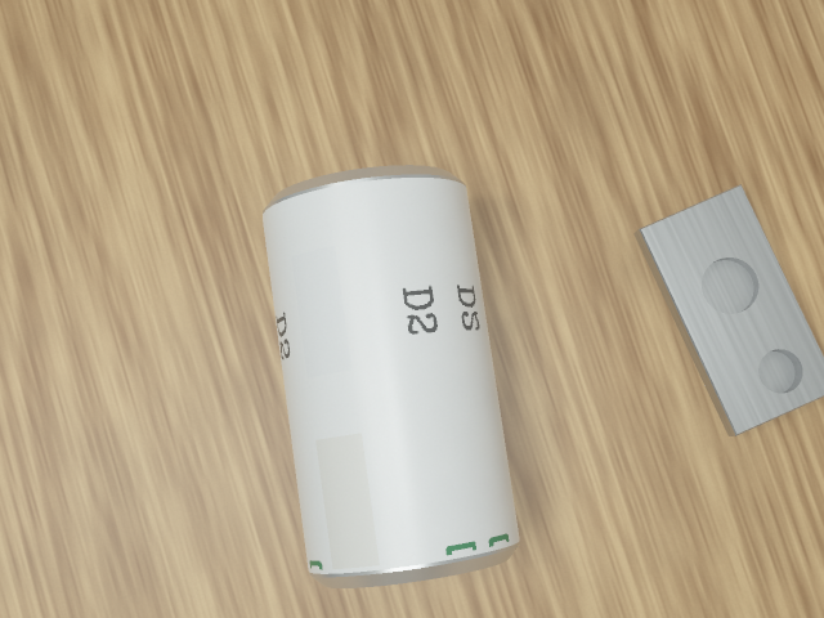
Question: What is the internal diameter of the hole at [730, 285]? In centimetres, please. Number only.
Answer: 1.9

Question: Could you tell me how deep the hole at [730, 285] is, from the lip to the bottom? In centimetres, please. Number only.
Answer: 0.6

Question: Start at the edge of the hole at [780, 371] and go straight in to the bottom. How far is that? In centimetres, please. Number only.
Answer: 0.8

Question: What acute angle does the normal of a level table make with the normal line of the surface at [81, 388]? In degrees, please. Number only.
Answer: 0

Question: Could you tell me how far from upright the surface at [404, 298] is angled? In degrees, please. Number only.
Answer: 75

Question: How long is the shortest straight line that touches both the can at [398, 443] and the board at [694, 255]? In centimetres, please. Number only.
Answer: 6.1

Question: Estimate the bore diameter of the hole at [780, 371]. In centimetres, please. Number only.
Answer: 1.5

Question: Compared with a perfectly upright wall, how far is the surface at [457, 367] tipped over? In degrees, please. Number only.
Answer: 51

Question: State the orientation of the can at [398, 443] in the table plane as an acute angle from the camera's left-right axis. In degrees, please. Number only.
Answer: 82

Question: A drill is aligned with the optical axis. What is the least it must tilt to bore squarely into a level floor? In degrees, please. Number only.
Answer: 7

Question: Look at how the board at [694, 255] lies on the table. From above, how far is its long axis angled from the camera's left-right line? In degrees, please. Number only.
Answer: 66

